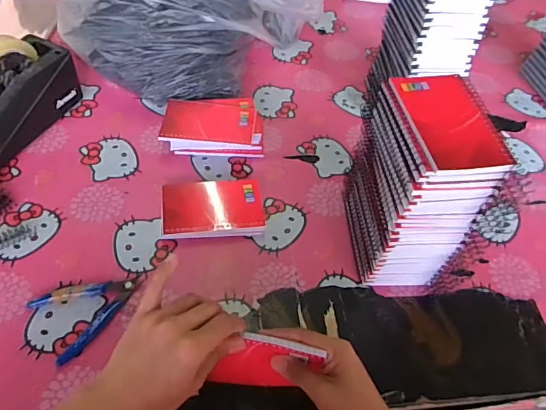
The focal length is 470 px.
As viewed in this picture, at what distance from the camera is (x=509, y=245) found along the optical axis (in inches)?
26.21

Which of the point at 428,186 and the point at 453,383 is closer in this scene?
the point at 428,186

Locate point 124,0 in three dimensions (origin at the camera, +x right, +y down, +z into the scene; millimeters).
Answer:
(-210, -289, 662)

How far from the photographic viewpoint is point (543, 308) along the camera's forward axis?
61.2 centimetres

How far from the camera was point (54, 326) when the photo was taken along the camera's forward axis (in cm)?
52.7

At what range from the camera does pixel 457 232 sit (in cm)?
50.6

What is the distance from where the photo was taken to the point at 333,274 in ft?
1.976

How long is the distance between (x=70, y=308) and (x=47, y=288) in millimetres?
42

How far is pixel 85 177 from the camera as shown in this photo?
0.653 metres

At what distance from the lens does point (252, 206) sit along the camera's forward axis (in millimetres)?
646

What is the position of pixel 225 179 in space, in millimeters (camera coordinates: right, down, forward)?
(-69, -38, 679)

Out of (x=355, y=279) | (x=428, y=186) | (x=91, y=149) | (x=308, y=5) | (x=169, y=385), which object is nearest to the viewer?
(x=169, y=385)

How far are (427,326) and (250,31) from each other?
521mm

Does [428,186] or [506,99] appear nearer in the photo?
[428,186]

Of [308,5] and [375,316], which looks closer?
[375,316]

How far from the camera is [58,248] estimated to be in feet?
1.925

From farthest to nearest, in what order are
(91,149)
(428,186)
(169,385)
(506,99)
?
(506,99) > (91,149) > (428,186) > (169,385)

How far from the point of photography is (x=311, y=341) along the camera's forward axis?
0.448 metres

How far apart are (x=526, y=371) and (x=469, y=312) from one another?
0.288ft

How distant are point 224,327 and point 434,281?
30.1cm

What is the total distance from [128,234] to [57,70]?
0.272 m

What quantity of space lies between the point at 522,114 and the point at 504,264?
0.346 m

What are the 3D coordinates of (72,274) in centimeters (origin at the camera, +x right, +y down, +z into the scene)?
(-24.3, 8.5, 56.6)
